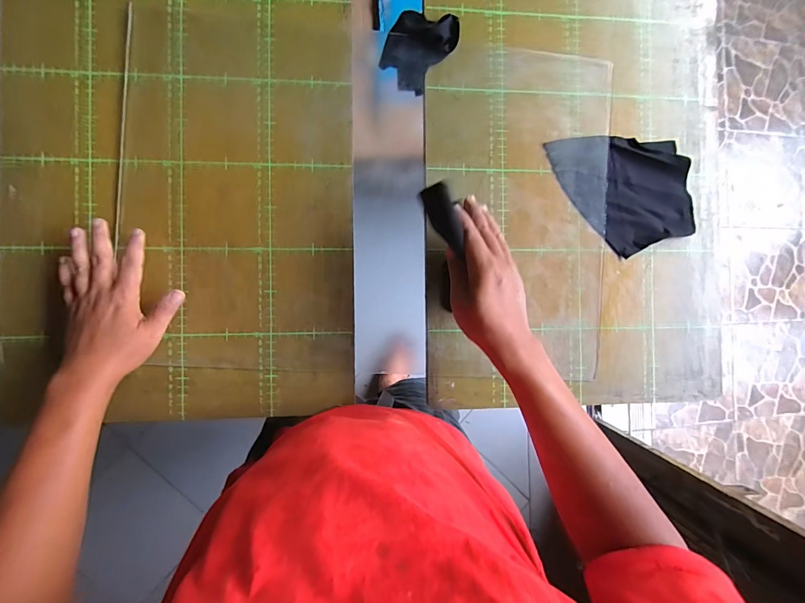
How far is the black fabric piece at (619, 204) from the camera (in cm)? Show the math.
Edge pixels: (547, 160), (691, 160)
Real size ≈ 18.6 cm
Size in the image = 691 - 547 = 144 px
Focal length ≈ 380 px
Distance from the camera = focal length * real size / size in the image = 380 * 18.6 / 144 = 49.1 cm
